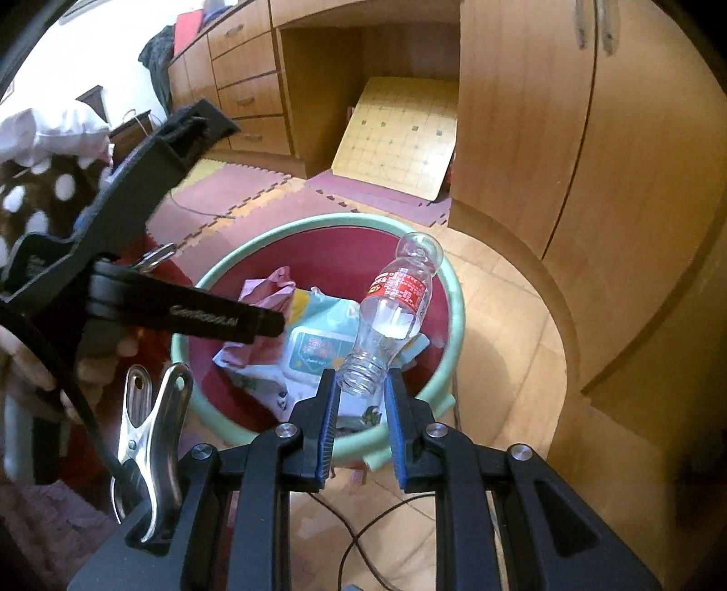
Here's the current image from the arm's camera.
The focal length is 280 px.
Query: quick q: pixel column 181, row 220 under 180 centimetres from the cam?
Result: yes
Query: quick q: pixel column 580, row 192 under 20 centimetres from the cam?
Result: no
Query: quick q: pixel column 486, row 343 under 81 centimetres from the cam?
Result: yes
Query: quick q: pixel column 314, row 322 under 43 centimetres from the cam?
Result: yes
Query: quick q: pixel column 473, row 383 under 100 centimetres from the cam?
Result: yes
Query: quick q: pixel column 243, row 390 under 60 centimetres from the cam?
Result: yes
